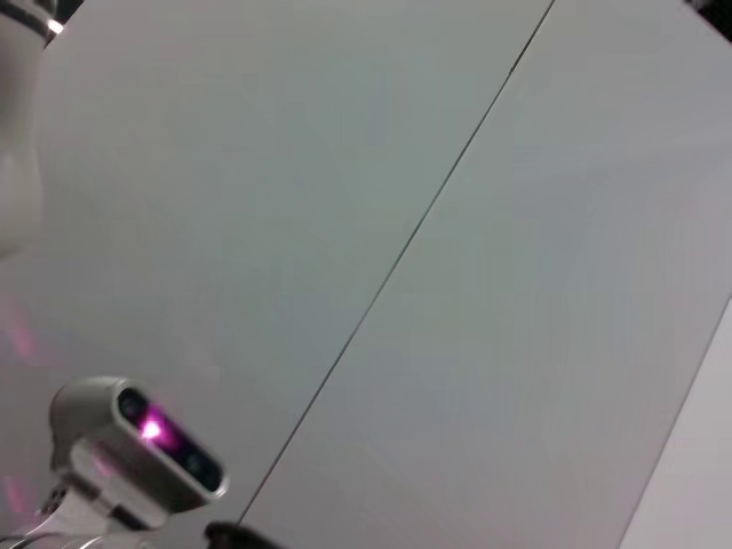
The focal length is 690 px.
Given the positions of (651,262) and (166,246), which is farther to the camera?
(651,262)

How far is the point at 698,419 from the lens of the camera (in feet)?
2.61

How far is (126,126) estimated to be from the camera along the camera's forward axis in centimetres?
68.9

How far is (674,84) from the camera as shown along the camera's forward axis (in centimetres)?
85.8

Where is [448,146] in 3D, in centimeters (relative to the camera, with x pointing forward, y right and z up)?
(77.3, 8.4, 14.5)

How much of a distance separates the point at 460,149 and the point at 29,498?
0.56m

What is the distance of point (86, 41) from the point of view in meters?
0.68

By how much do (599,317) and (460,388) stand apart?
192 millimetres

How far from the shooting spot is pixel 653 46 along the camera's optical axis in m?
0.85

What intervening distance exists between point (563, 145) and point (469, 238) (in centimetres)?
16.3

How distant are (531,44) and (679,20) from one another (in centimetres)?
21.0

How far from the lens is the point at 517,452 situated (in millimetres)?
771

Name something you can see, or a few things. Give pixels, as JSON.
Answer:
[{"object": "pink light", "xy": [153, 429]}]

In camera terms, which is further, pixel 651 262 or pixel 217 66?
pixel 651 262

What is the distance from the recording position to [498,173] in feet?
2.58

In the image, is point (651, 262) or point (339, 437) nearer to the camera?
point (339, 437)

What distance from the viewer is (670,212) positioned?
33.34 inches

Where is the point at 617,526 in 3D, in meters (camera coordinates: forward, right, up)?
(0.797, 0.277, -0.286)
